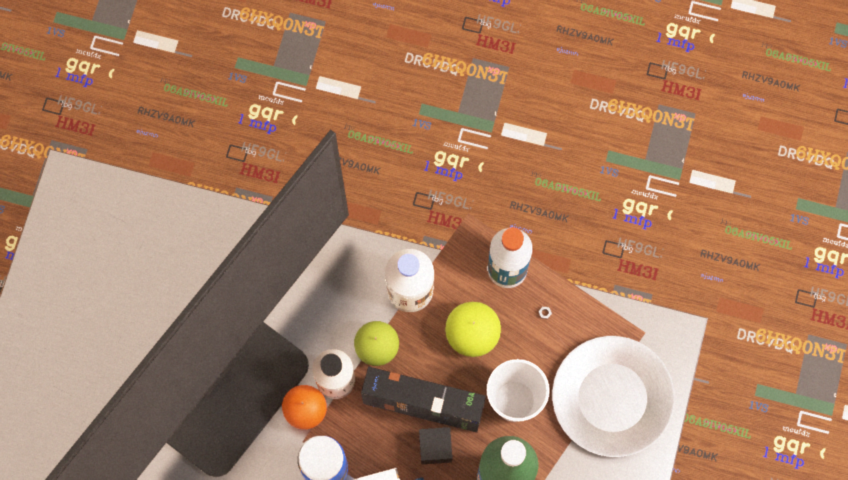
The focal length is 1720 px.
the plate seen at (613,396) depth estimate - 2.5 m
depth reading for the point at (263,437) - 2.4 m
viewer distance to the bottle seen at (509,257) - 2.4 m
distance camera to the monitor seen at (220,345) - 2.3 m
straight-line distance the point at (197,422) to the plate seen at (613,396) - 0.6 m
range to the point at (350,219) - 3.2 m
